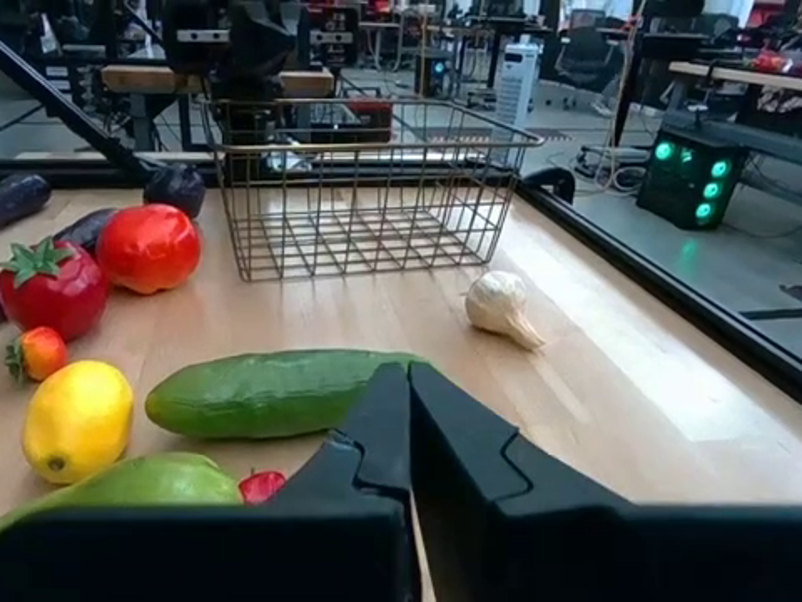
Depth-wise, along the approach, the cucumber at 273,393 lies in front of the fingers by 16.1 centimeters.
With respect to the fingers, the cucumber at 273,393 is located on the left.
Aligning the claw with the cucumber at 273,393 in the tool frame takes 5.0 centimeters to the left and 9.3 centimeters down.
